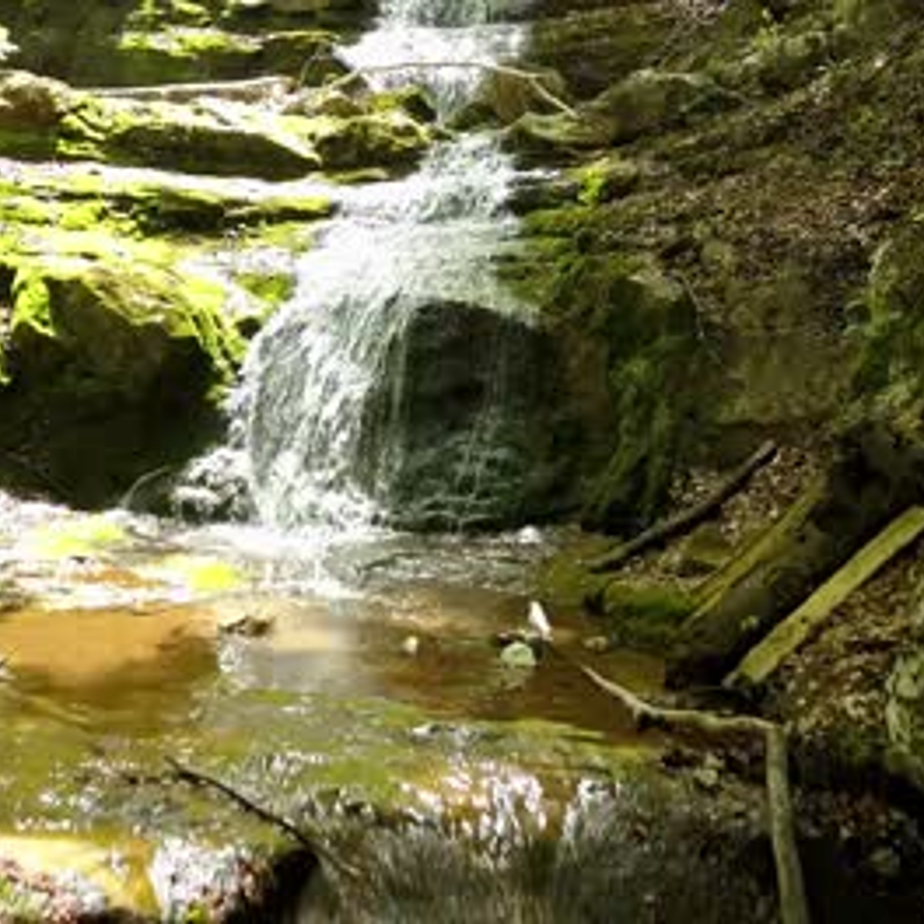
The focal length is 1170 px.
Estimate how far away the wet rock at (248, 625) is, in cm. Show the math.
Endpoints: (220, 623), (271, 628)
Actual size ≈ 30.4 cm
Size in pixels = sqrt((271 - 220)^2 + (628 - 623)^2) = 51 px
Distance from the camera = focal length * actual size / size in pixels = 1170 * 30.4 / 51 = 697.4 cm
